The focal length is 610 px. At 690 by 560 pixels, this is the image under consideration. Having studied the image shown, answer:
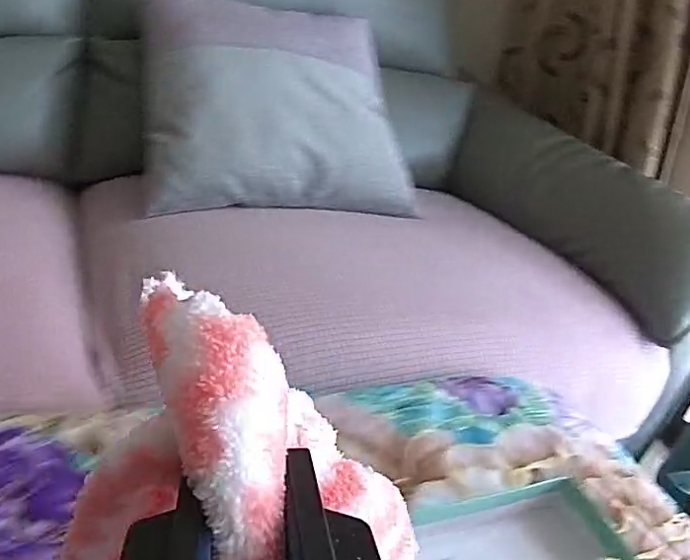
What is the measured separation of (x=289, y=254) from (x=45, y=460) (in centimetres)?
41.7

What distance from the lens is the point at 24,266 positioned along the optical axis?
1.901 ft

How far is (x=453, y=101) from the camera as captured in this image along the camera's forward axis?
1.235m

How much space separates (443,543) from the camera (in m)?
0.377

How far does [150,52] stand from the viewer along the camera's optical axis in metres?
0.839

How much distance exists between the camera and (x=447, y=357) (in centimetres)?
62.5

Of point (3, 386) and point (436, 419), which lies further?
point (436, 419)

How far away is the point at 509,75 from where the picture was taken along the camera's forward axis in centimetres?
166.2

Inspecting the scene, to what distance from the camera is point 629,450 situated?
0.991 metres

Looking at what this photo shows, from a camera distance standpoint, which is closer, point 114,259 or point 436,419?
point 436,419

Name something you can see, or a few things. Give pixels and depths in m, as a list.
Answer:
- fluffy pink-and-white striped cloth (232, 423): 0.102 m

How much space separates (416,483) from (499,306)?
355mm

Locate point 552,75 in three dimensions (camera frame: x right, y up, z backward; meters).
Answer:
(0.581, 0.555, -1.530)

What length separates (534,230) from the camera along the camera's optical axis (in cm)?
105.4

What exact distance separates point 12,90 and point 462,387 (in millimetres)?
775

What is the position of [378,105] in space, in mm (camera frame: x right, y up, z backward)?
(61, 288, -975)

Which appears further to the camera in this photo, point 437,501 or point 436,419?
point 436,419

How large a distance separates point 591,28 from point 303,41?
2.979ft
